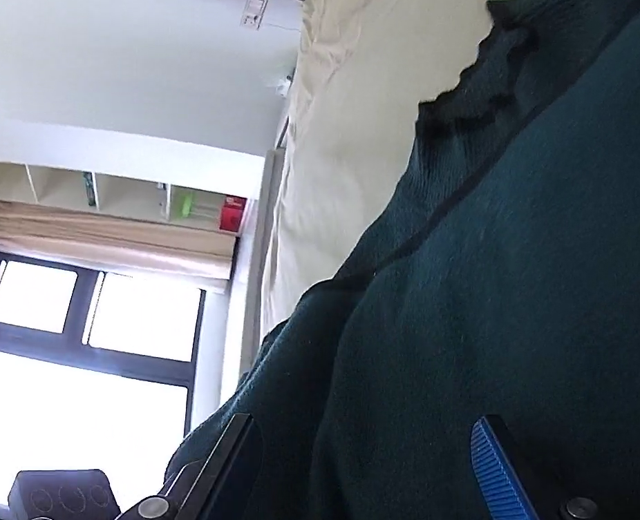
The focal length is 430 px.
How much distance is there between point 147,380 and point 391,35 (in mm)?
2287

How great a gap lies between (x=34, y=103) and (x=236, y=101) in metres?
1.06

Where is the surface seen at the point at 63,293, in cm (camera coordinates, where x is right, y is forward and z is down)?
(-157.6, 228.7, 14.6)

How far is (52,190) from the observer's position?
7.513 feet

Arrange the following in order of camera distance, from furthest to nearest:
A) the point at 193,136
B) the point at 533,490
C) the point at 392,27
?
the point at 193,136, the point at 392,27, the point at 533,490

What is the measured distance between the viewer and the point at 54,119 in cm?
173.8

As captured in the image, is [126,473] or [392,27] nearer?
[392,27]

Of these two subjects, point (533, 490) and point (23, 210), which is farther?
point (23, 210)

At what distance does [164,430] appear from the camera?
2.10 metres

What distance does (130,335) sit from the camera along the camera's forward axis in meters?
2.27

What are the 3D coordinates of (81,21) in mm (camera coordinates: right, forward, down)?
(-1190, 1632, -1219)

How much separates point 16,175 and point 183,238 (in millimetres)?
1310

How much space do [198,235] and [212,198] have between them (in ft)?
0.72

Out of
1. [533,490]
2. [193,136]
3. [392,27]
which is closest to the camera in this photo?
[533,490]

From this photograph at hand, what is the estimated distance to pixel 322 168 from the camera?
41.5cm

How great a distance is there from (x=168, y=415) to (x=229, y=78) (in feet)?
5.82

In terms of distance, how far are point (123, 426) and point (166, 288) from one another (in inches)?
33.20

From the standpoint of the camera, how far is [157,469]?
1996 millimetres

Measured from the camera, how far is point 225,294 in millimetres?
2414

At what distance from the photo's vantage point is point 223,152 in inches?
75.93

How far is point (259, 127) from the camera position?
196.5cm

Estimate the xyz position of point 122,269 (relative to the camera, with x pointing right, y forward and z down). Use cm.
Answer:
(-113.9, 229.0, 2.5)

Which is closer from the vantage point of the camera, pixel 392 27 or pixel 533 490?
pixel 533 490
